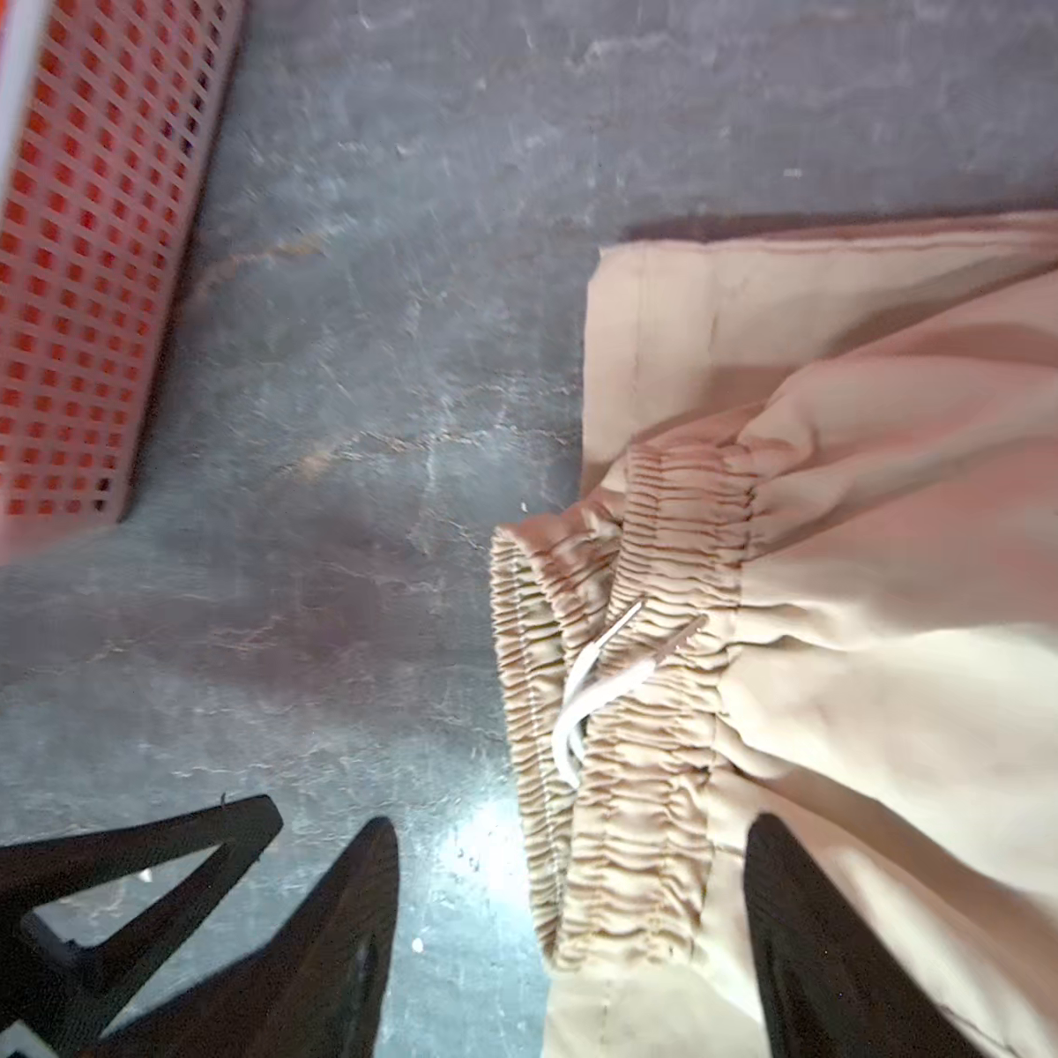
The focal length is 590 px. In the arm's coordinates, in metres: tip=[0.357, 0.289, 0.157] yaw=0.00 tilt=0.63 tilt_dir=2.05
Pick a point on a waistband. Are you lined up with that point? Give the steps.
Waistband: at (629, 733)
Spot straight below the gripper: (652, 717)
Gap right in the picture ≈ -0.006 m
Gap up in the picture ≈ -0.004 m
Picture right, in the arm's axes = (cos(yaw), sin(yaw)) = (cos(0.00), sin(0.00)) = (1.000, 0.000)
Picture up, in the arm's axes = (-sin(yaw), cos(yaw)) = (0.000, 1.000)
Move = gap right * picture right + gap up * picture up = -0.006 * (1.000, 0.000) + (-0.004) * (0.000, 1.000) = (-0.006, -0.004) m
New position = tip + move = (0.357, 0.289) + (-0.006, -0.004) = (0.351, 0.285) m
Length of the move = sqrt((-0.006)^2 + (-0.004)^2) = 0.007 m
Lined up (within 0.02 m)? 0.007 < 0.02, so yes
